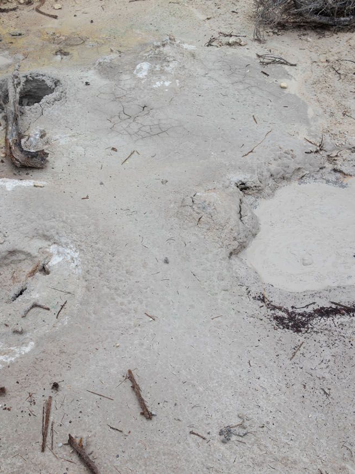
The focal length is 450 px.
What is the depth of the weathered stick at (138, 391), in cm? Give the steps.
Edge pixels: (127, 370), (150, 420)
Actual span: about 42.6 cm
Span in the image = sqrt((150 - 127)^2 + (420 - 370)^2) = 55 px
Depth = focal length * actual span / span in the image = 450 * 42.6 / 55 = 348.5 cm
